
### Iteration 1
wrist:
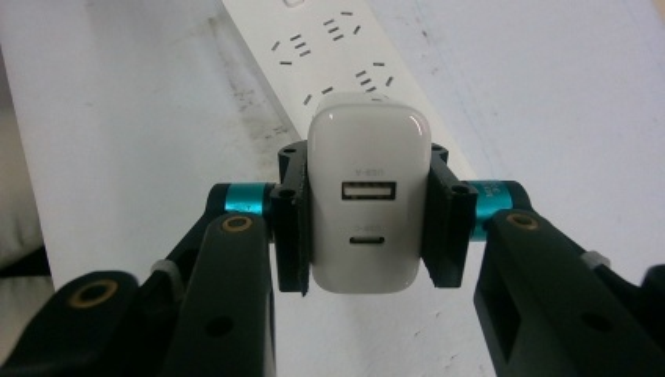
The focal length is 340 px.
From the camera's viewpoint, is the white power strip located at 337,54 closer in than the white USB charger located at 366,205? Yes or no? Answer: No
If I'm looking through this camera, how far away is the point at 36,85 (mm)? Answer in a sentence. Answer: Along the camera's viewing axis, the point at 36,85 is 231 mm out.
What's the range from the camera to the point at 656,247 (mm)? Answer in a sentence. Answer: The camera is separated from the point at 656,247 by 254 mm.

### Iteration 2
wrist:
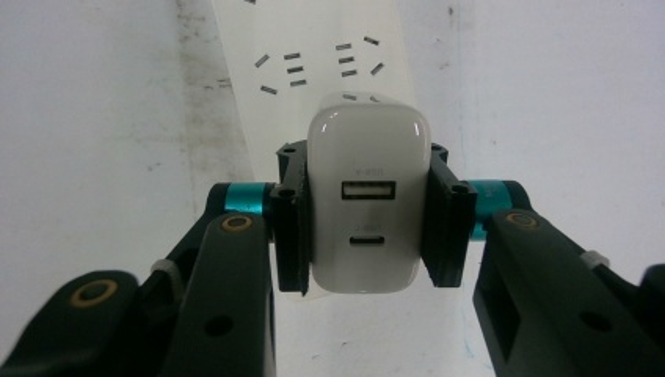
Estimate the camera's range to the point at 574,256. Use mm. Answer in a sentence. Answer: From the lens, the point at 574,256 is about 62 mm away.
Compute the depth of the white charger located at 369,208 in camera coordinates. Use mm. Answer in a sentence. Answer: From the lens, the white charger located at 369,208 is about 92 mm away.
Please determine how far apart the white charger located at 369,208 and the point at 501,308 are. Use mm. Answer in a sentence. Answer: As the crow flies, the white charger located at 369,208 to the point at 501,308 is 39 mm.
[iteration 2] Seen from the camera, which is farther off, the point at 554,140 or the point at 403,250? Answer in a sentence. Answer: Of the point at 554,140 and the point at 403,250, the one farther from the camera is the point at 554,140.
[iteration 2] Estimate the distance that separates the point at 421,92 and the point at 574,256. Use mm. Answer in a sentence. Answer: The vector from the point at 421,92 to the point at 574,256 has a length of 158 mm.
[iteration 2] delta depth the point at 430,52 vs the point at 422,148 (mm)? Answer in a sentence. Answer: The point at 430,52 is farther from the camera than the point at 422,148 by 114 mm.
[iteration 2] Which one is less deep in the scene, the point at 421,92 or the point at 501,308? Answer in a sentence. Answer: Comparing how far the point at 421,92 and the point at 501,308 are from the camera, the nearer is the point at 501,308.
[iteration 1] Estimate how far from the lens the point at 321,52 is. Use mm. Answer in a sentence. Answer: The z-distance from the camera to the point at 321,52 is 223 mm.
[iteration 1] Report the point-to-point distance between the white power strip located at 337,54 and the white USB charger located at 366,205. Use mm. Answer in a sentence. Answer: The Euclidean distance from the white power strip located at 337,54 to the white USB charger located at 366,205 measures 161 mm.
